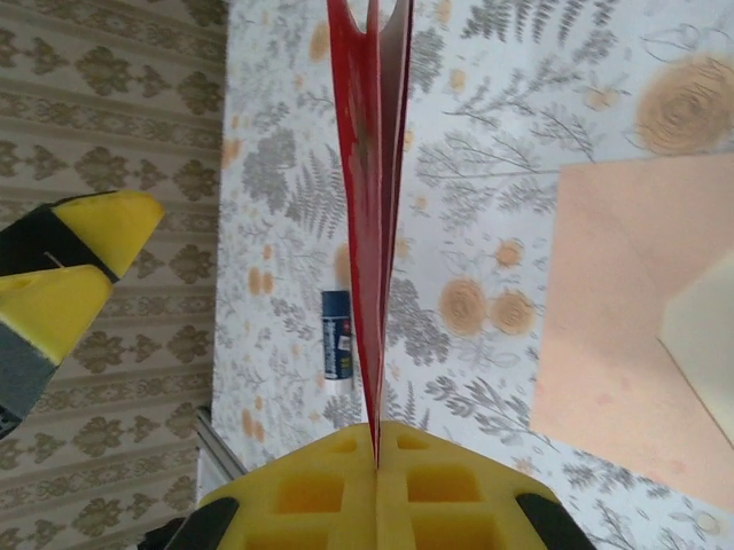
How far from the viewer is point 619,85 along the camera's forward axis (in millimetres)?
235

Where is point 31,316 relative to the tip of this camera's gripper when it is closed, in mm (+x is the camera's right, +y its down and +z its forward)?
(-135, -19, 82)

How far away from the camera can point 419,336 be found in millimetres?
356

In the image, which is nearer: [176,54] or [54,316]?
[54,316]

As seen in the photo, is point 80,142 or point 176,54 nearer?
point 80,142

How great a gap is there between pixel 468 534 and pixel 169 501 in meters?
0.912

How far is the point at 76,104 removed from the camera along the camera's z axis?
2.082 ft

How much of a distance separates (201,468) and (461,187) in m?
0.734

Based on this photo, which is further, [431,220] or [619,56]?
[431,220]

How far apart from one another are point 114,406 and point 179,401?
0.103m

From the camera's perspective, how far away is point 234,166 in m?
0.656

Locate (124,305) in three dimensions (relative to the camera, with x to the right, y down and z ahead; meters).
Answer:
(-0.393, 0.049, 0.711)

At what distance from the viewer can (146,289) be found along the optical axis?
72.8 centimetres

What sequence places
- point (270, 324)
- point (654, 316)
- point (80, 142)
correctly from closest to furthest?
point (654, 316)
point (270, 324)
point (80, 142)

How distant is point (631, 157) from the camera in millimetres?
231

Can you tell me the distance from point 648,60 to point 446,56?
14.5 centimetres

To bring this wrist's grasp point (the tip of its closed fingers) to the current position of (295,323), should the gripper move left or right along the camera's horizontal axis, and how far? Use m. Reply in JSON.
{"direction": "left", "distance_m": 0.087}

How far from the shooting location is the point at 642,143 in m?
0.226

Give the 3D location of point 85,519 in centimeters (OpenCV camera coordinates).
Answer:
(-46.4, 39.9, 72.1)

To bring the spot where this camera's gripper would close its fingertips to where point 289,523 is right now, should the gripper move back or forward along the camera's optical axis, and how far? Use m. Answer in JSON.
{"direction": "back", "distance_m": 0.035}

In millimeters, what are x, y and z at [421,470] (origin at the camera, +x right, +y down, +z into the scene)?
(8, 31, 71)

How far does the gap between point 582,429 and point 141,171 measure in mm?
701

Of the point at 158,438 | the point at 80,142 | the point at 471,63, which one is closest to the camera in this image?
the point at 471,63

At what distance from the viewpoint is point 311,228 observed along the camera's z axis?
19.07 inches

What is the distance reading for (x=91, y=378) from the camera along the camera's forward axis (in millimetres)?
697

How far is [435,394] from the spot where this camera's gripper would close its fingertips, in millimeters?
260

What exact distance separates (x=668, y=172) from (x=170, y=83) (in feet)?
2.361
